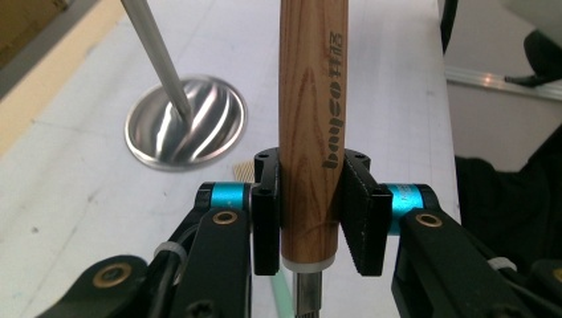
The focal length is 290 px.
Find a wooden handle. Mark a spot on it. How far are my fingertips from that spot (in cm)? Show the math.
Where the fingertips would meet: pixel (305, 178), depth: about 11.4 cm
Wooden handle: pixel (313, 54), depth: about 7.9 cm
Forward = object depth - fingertip depth = 7.9 - 11.4 = -3.5 cm
Right of the fingertips: about -0.1 cm
Down from the fingertips: about -3.6 cm
Straight-line distance = sqrt(forward^2 + right^2 + down^2) = sqrt((-3.5)^2 + (-0.1)^2 + (-3.6)^2) = 5.0 cm
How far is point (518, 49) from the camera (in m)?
1.334
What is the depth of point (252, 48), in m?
0.421
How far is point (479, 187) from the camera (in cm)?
41.2
